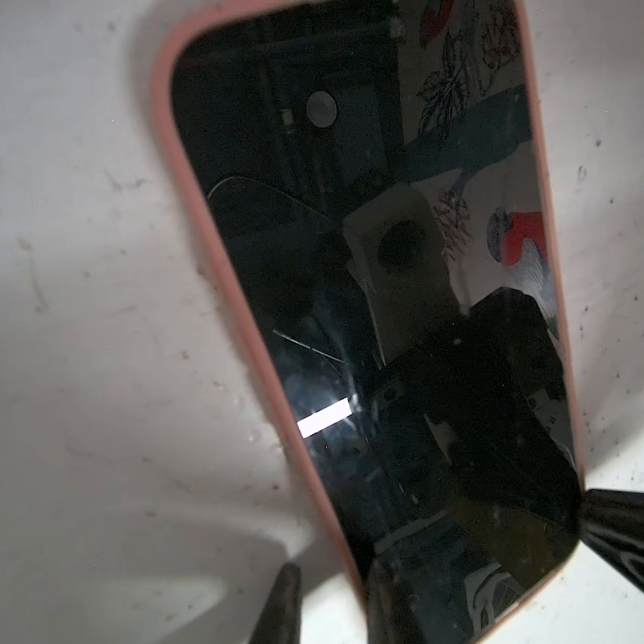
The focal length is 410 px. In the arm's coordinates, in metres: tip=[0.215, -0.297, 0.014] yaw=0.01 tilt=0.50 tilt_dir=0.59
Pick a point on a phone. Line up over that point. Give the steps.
Phone: pixel (381, 280)
Going straight down, the gripper lands at: (316, 567)
Offset right in the picture ≈ 0.013 m
Offset up in the picture ≈ 0.066 m
Picture right, in the arm's axes = (cos(yaw), sin(yaw)) = (cos(0.01), sin(0.01)) = (1.000, 0.010)
Picture up, in the arm's axes = (-sin(yaw), cos(yaw)) = (-0.010, 1.000)
Move = offset right · picture right + offset up · picture up = 0.013 · (1.000, 0.010) + 0.066 · (-0.010, 1.000) = (0.012, 0.066) m
Goal = tip + move = (0.215, -0.297) + (0.012, 0.066) = (0.227, -0.231) m
Length of the move = √(0.012² + 0.066²) = 0.067 m
Lined up already (within 0.02 m)? 0.067 ≥ 0.02, so no
